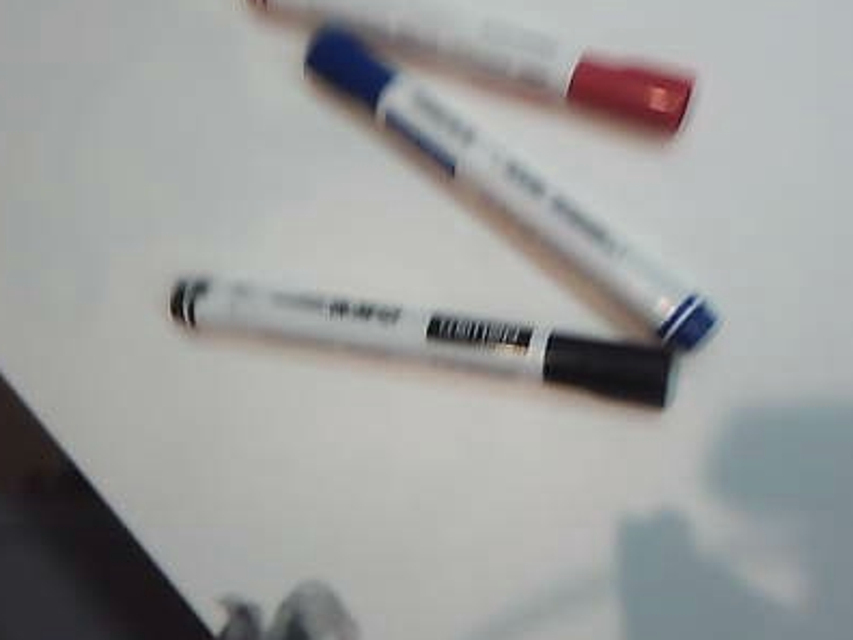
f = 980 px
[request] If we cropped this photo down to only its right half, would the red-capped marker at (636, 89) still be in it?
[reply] yes
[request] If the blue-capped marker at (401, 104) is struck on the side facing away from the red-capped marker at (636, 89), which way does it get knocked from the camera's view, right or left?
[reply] right
